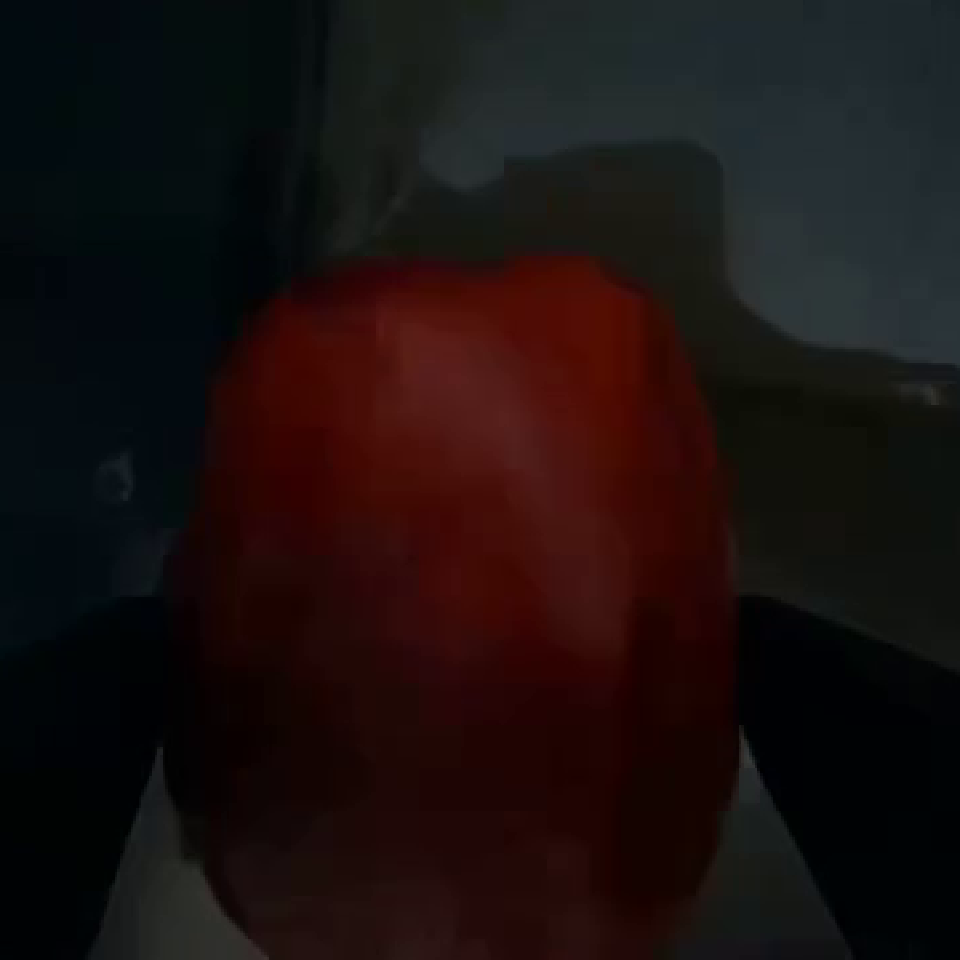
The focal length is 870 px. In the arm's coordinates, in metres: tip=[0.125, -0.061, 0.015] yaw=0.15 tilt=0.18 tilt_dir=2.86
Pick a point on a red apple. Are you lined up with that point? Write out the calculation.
Red apple: pixel (454, 612)
Going straight down, the gripper lands at: (462, 638)
Offset right in the picture ≈ 0.001 m
Offset up in the picture ≈ 0.012 m
Picture right, in the arm's axes = (cos(yaw), sin(yaw)) = (cos(0.15), sin(0.15)) = (0.989, 0.149)
Picture up, in the arm's axes = (-sin(yaw), cos(yaw)) = (-0.149, 0.989)
Move = offset right × picture right + offset up × picture up = 0.001 × (0.989, 0.149) + 0.012 × (-0.149, 0.989) = (-0.001, 0.012) m
Goal = tip + move = (0.125, -0.061) + (-0.001, 0.012) = (0.124, -0.049) m
Distance to move = √((-0.001)² + 0.012²) = 0.012 m
Lined up (within 0.02 m)? 0.012 < 0.02, so yes
